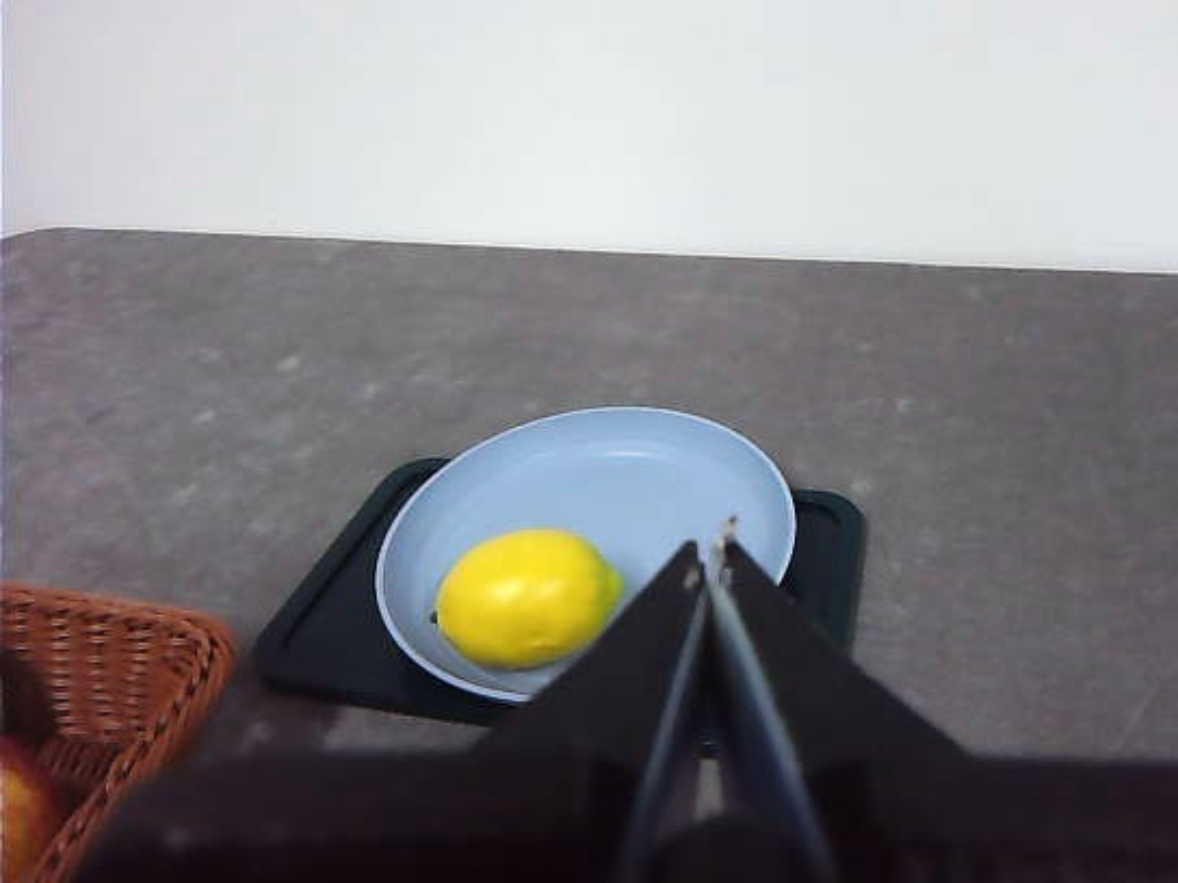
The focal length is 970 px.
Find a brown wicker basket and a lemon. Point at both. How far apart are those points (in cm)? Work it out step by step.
Brown wicker basket: at (126, 671), depth ≈ 40.1 cm
Lemon: at (527, 596), depth ≈ 40.2 cm
Gap across the image ≈ 16.6 cm
Depth gap = 40.2 - 40.1 = 0.1 cm
Distance = sqrt(gap across the image^2 + depth gap^2) = sqrt(16.6^2 + 0.1^2) = 16.6 cm
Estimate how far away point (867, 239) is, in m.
0.757
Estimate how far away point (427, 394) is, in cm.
64.5
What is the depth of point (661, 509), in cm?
50.9
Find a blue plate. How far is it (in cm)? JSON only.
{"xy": [642, 479], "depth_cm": 52.7}
